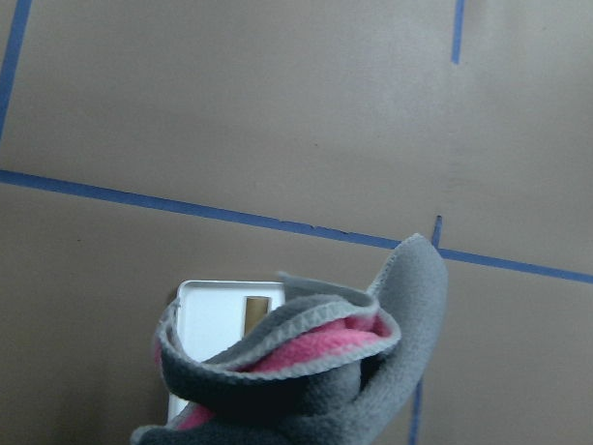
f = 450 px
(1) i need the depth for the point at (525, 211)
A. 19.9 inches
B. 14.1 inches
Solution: A
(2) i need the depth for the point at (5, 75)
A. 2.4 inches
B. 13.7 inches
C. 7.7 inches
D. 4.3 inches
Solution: B
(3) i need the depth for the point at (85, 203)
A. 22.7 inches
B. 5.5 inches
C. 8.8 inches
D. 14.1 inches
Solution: D
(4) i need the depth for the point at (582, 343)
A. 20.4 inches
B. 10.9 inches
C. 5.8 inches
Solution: A
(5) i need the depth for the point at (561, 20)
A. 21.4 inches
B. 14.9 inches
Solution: A
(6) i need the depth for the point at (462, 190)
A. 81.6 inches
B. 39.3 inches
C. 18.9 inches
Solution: C
